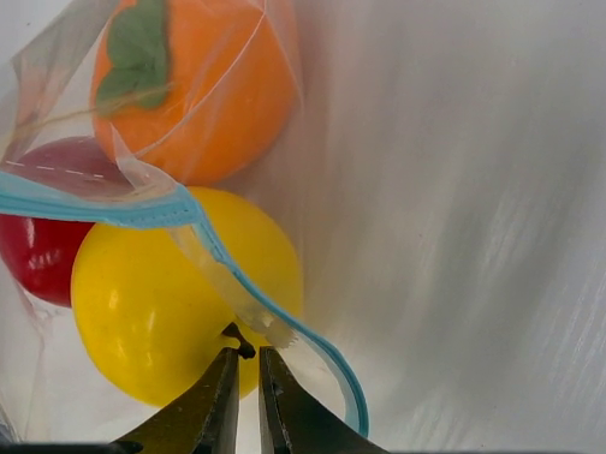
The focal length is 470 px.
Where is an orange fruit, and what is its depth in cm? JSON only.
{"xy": [224, 105], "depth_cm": 15.8}
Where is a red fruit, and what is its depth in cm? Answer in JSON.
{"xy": [39, 246], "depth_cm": 18.5}
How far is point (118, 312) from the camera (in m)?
0.145
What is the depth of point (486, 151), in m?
0.148
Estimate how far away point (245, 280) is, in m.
0.146
